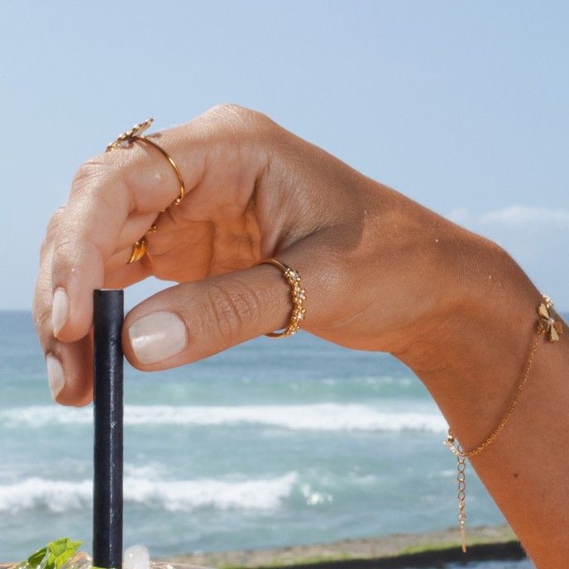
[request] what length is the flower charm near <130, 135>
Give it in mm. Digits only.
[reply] 13
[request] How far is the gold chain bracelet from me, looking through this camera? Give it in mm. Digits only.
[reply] 387
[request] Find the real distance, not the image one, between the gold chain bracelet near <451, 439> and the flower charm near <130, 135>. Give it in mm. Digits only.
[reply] 126
